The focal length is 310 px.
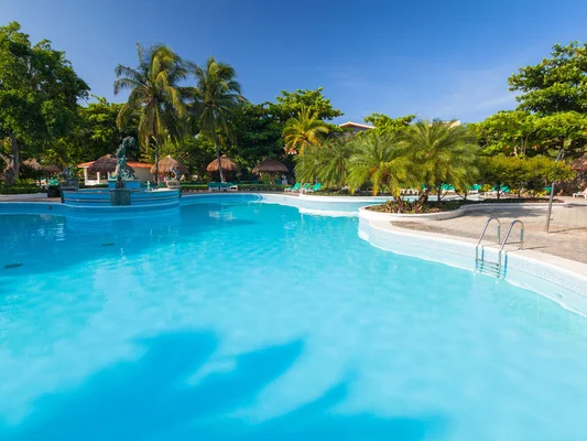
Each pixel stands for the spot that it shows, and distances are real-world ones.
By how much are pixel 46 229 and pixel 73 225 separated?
111cm

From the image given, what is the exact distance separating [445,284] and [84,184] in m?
32.8

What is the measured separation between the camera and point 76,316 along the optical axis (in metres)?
5.25

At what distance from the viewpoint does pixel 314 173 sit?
21.5 meters

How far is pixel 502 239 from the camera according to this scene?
8.01 m

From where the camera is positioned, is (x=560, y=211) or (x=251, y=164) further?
(x=251, y=164)

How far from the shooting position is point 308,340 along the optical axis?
14.8 ft

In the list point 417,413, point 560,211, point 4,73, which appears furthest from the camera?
point 4,73

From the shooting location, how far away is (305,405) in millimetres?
3307

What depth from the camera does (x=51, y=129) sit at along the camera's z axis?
19.5m

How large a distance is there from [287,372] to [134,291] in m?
3.95

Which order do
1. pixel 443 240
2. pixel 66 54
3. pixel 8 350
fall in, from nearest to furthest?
pixel 8 350 → pixel 443 240 → pixel 66 54

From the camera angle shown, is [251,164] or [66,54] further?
[251,164]

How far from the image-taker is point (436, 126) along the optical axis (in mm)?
12855

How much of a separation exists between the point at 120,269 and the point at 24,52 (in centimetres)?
2140

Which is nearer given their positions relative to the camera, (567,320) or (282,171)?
(567,320)

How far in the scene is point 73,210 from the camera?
17321 mm

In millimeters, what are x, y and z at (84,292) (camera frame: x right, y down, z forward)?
(-4089, 1410, 6238)

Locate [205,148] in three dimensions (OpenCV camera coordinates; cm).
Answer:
(-909, -750, 3261)

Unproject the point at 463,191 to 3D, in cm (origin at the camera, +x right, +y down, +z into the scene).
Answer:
(771, -133, 1391)

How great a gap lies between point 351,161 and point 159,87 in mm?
17762

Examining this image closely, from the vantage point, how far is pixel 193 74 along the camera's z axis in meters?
27.1

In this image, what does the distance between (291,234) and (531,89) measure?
87.1 feet
